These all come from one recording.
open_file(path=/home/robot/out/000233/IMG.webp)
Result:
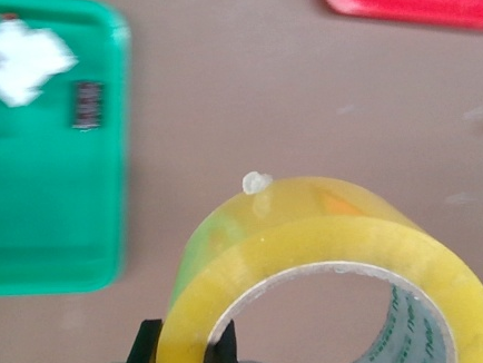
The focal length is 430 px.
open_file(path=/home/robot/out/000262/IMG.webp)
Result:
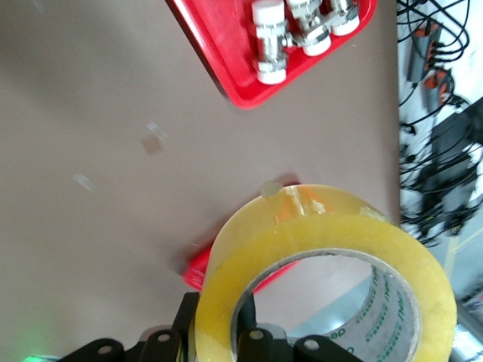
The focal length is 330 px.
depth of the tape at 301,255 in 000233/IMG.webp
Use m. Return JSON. {"answer_m": 0.129}
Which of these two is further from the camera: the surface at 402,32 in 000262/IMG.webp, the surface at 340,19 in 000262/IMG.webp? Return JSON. {"answer": "surface at 402,32 in 000262/IMG.webp"}
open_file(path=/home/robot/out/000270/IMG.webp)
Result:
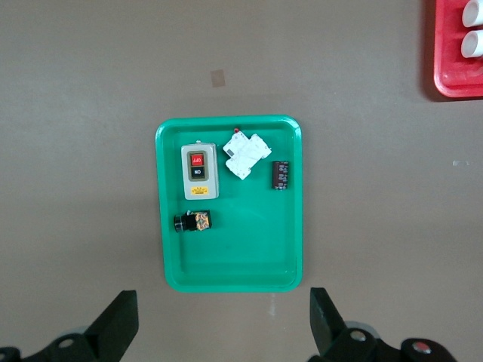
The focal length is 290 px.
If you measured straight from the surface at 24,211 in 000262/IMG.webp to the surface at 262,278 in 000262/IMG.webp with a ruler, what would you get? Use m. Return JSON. {"answer_m": 0.475}
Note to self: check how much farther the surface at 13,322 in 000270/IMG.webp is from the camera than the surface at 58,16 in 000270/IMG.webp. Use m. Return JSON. {"answer_m": 0.095}
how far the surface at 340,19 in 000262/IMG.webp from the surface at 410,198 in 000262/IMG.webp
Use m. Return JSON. {"answer_m": 0.665}
